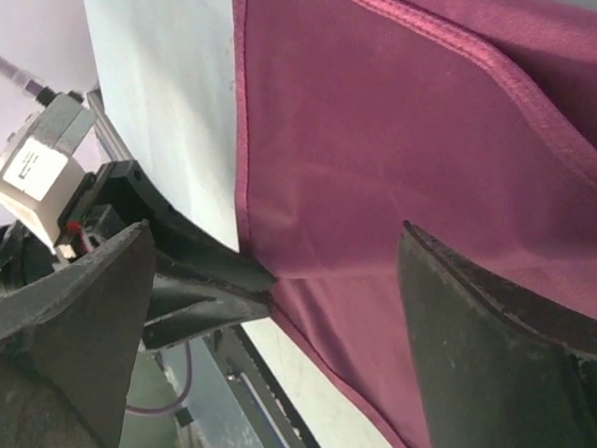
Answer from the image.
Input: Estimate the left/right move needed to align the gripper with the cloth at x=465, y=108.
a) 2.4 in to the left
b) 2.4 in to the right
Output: b
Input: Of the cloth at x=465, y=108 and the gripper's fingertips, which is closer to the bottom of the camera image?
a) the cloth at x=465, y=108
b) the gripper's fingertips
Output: b
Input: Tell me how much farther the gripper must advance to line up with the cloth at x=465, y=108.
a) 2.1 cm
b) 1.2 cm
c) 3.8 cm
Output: c
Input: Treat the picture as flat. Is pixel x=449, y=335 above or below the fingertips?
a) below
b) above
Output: a
